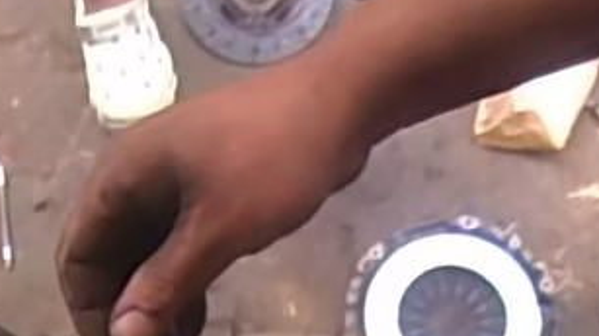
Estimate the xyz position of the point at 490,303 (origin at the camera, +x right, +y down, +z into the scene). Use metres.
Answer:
(0.238, 0.169, 1.382)

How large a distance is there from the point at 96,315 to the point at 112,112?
0.97 metres

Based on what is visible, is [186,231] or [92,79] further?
[92,79]

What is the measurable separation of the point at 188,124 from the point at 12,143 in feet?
3.45

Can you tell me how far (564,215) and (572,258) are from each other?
0.07 meters

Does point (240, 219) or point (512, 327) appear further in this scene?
point (512, 327)

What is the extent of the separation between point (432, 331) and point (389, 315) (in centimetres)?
6.0

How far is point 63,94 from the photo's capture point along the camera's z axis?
145.8cm

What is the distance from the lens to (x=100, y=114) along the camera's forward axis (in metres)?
1.40

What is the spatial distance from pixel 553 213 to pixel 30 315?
2.223 feet

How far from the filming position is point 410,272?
4.475 feet

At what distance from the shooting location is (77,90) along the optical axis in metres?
1.46

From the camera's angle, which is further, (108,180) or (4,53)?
(4,53)

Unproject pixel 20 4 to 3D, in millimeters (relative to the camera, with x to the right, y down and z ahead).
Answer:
(-376, -219, 1521)

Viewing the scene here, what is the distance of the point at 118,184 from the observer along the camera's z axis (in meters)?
0.45

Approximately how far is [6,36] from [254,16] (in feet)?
1.09

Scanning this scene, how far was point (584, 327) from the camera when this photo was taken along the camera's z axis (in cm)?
136.4

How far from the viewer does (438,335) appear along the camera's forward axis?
1.37 m

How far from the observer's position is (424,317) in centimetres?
137.6

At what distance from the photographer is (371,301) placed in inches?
52.96

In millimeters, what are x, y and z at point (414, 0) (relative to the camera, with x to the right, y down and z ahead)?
(44, -63, 426)

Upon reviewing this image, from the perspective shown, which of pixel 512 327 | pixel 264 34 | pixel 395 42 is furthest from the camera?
pixel 264 34

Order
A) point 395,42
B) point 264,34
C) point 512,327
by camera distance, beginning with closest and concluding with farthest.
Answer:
point 395,42, point 512,327, point 264,34
